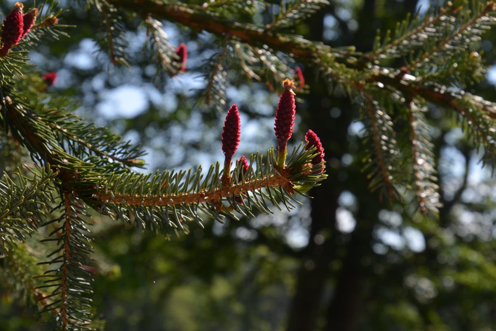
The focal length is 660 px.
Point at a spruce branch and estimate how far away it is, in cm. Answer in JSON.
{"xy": [206, 191], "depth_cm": 35.7}
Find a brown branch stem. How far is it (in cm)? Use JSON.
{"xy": [200, 194], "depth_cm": 35.8}
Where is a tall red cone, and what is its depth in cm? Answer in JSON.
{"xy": [284, 120], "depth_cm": 32.9}
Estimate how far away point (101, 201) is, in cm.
37.1
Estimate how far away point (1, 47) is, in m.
0.363
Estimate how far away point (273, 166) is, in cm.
34.3
